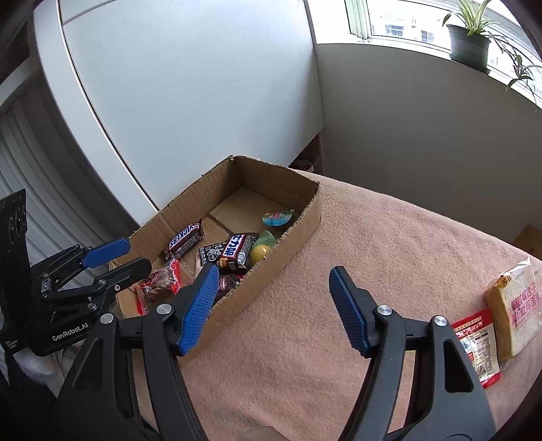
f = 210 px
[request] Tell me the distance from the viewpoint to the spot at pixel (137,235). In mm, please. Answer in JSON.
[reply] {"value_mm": 247}
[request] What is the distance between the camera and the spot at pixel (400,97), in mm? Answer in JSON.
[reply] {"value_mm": 470}
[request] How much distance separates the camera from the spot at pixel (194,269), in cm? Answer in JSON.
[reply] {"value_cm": 26.1}
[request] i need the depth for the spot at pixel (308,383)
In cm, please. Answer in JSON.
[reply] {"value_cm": 14.8}
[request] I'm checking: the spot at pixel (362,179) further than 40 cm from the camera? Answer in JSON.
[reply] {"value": true}
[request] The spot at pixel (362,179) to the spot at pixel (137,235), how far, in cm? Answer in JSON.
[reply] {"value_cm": 79.0}
